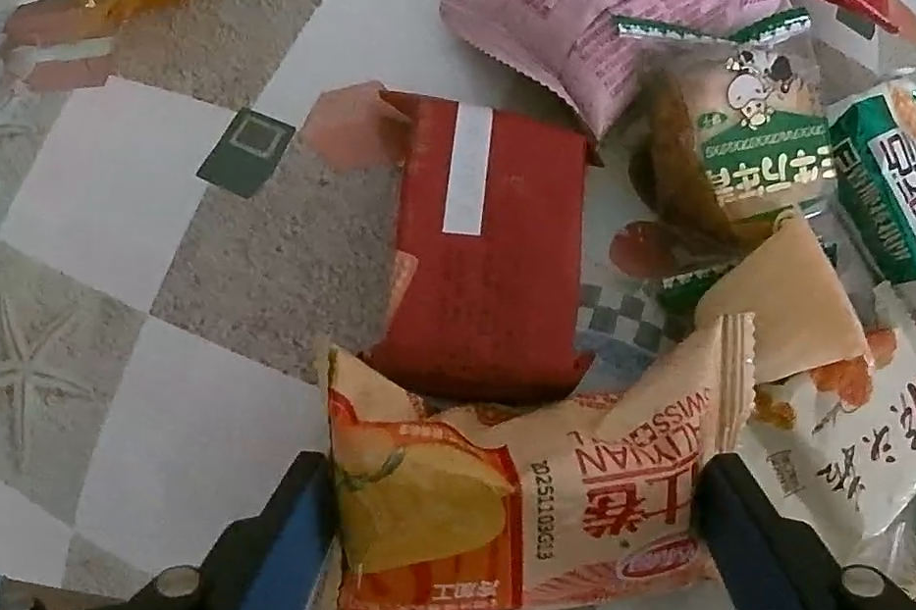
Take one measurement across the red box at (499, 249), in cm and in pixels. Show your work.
Actual size ≈ 3.9 cm
Opposite edges: (397, 244), (580, 254)
Apparent size = √((580 − 397)² + (254 − 244)²) = 183 px
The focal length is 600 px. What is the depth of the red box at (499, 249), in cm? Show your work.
Depth = focal length × actual size / apparent size = 600 × 3.9 / 183 = 12.8 cm
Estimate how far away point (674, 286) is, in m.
0.15
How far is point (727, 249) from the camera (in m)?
0.15
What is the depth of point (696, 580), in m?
0.11
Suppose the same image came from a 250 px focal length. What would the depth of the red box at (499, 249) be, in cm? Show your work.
Depth = focal length × actual size / apparent size = 250 × 3.9 / 183 = 5.3 cm
